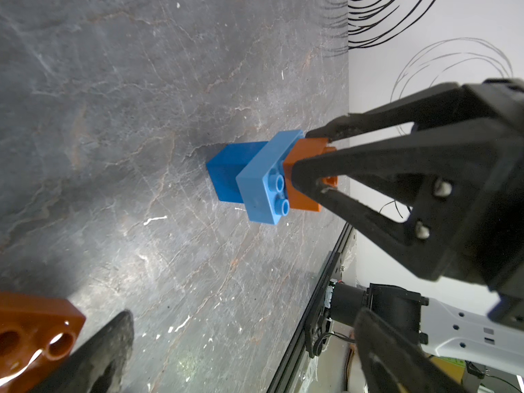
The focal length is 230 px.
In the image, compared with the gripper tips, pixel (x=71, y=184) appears higher.
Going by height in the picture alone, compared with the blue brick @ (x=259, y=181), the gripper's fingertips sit lower.
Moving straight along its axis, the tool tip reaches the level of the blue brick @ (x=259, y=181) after 0.053m.
